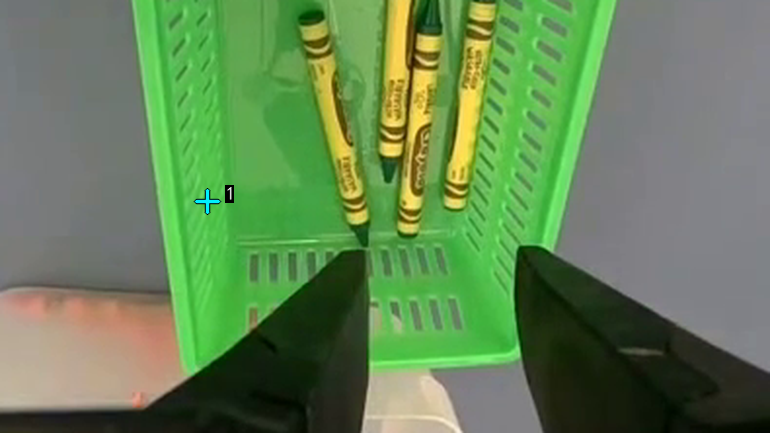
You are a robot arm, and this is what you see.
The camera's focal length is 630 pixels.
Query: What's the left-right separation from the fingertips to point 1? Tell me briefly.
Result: About 6.4 cm to the left, I think.
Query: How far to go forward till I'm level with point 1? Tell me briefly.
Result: Something like 8.6 cm.
